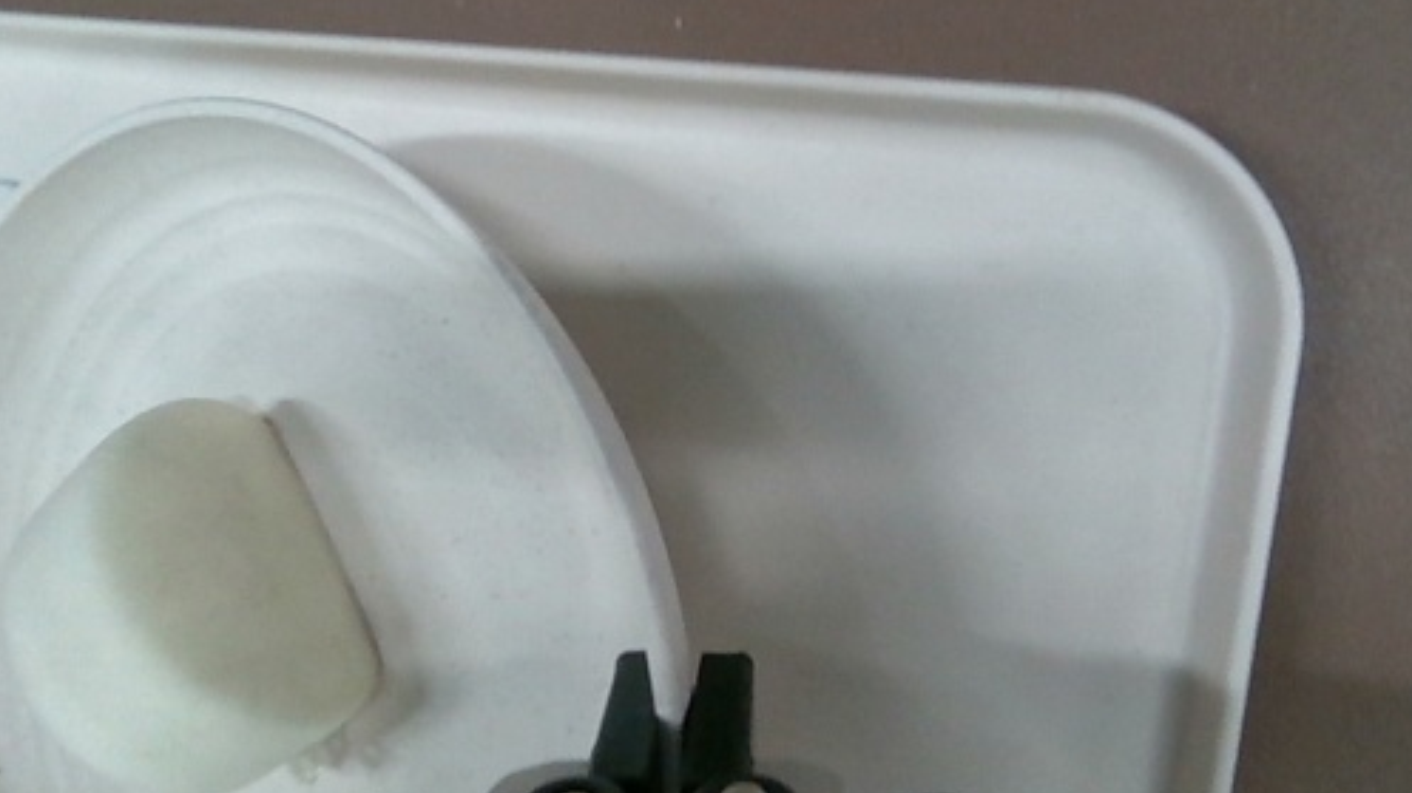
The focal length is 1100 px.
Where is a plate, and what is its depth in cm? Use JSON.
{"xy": [325, 282], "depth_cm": 19.4}
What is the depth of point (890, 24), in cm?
19.0
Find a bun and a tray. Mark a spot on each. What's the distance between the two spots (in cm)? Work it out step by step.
Bun: at (186, 595), depth ≈ 17.6 cm
Tray: at (978, 424), depth ≈ 18.0 cm
Offset in the image plane ≈ 13.1 cm
Depth offset = 18.0 - 17.6 = 0.4 cm
Straight-line distance = √(offset in the image plane² + depth offset²) = √(13.1² + 0.4²) = 13.1 cm
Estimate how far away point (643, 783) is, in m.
0.126
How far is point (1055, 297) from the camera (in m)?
0.176
